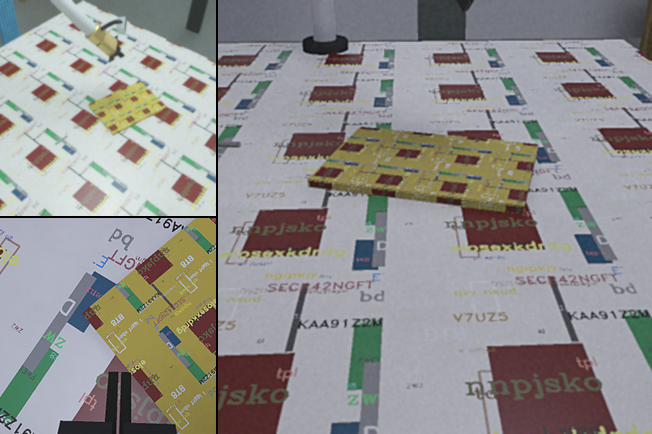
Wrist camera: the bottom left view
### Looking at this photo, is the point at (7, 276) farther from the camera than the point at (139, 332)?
Yes.

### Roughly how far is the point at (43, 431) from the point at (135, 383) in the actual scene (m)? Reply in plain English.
Around 0.078 meters, point to point.

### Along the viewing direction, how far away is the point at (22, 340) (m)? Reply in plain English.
It's about 0.313 meters away.

